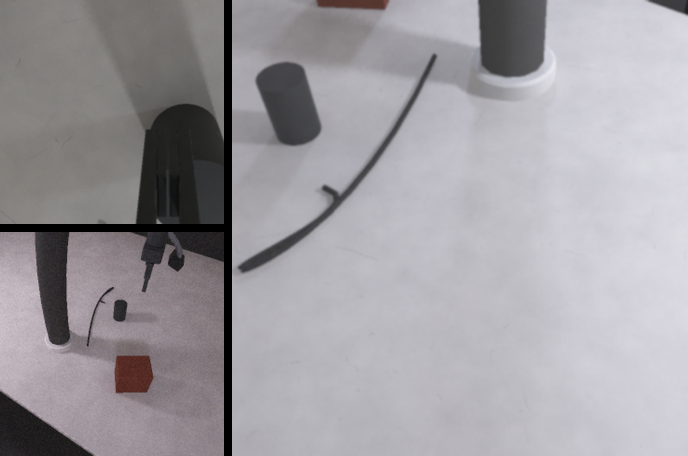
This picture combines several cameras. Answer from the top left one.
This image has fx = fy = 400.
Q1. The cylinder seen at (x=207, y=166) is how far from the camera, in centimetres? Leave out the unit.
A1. 18.9

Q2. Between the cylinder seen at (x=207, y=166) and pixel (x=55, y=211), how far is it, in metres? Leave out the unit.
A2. 0.136

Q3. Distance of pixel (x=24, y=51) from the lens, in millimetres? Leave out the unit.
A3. 239

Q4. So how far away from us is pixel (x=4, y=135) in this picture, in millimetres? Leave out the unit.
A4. 264

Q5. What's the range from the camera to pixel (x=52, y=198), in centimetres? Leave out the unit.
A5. 28.3

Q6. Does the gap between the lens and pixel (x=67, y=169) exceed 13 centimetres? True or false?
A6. true

